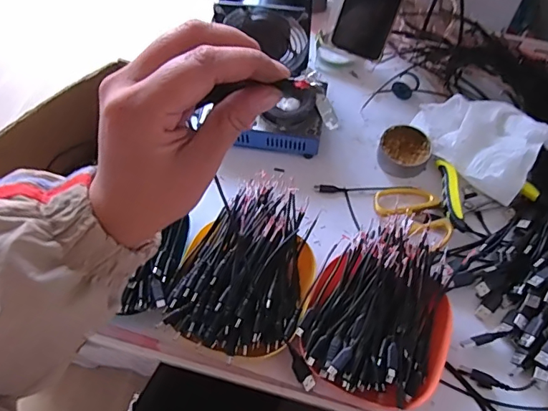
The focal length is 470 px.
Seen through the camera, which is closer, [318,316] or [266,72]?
[266,72]

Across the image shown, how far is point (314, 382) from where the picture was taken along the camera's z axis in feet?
1.467

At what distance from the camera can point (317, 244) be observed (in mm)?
526

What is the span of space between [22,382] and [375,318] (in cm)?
28.3

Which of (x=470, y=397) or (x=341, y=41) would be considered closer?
(x=470, y=397)

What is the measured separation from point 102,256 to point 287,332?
0.749 feet

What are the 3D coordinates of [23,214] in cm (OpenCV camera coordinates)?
(-13.2, 0.5, 25.8)

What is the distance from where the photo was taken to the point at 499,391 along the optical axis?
44.4 centimetres

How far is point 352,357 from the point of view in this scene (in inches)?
16.63

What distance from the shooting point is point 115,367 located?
94.6cm

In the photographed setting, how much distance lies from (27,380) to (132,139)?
0.206m

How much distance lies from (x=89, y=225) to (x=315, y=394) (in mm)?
288

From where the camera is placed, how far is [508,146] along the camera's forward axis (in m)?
0.518

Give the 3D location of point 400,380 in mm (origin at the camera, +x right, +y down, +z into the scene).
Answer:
(115, 158, 421)

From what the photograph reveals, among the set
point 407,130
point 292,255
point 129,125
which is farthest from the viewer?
point 407,130

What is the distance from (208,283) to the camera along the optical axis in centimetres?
45.3

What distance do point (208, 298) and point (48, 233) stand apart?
0.211 m

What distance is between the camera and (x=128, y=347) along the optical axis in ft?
1.546

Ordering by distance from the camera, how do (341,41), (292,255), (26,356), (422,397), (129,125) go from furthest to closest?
1. (341,41)
2. (292,255)
3. (422,397)
4. (26,356)
5. (129,125)

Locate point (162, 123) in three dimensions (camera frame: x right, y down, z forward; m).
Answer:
(-0.051, -0.038, 0.220)

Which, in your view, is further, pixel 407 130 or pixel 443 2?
pixel 443 2

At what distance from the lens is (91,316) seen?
0.912 ft

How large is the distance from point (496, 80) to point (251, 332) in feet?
1.433
